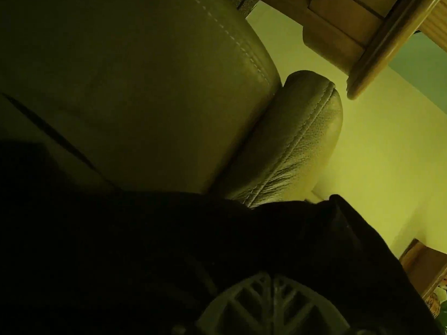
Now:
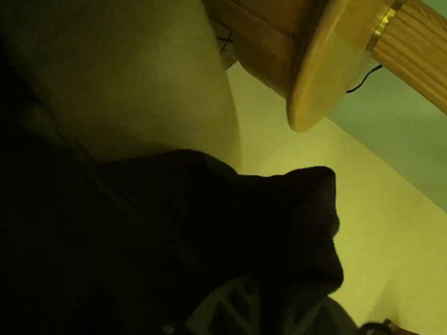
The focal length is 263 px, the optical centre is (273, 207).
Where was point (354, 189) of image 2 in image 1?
[389, 120]
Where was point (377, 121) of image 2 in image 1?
[413, 53]
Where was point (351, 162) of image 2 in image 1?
[388, 92]
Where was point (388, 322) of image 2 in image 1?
[415, 242]
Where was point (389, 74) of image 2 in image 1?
hidden
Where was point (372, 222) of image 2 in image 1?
[405, 152]
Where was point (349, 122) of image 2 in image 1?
hidden
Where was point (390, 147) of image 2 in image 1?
[425, 78]
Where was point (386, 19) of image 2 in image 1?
hidden
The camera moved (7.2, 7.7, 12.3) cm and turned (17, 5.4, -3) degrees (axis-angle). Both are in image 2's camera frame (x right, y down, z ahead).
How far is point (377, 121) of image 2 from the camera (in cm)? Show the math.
Match in image 1: (413, 53)
Lens distortion: too large to triangulate
Depth by eye ≈ 109.2 cm
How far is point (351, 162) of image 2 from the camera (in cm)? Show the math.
Match in image 1: (388, 92)
Lens distortion: too large to triangulate
Depth by eye ≈ 125.4 cm
